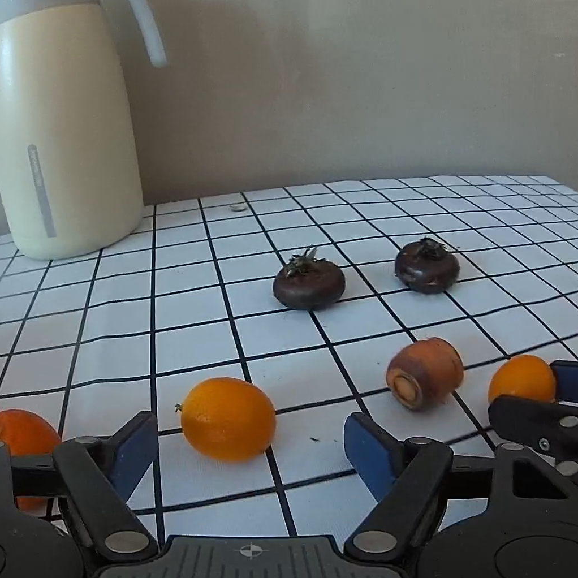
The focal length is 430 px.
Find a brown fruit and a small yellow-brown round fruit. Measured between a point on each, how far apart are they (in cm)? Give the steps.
Brown fruit: at (426, 370), depth ~ 16.8 cm
Small yellow-brown round fruit: at (228, 418), depth ~ 15.2 cm
Gap across the image ~ 8.4 cm
Depth gap = 16.8 - 15.2 = 1.6 cm
Straight-line distance = sqrt(gap across the image**2 + depth gap**2) = sqrt(8.4**2 + 1.6**2) = 8.6 cm
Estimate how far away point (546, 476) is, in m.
0.071
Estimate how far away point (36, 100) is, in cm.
26.6
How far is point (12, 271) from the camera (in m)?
0.335
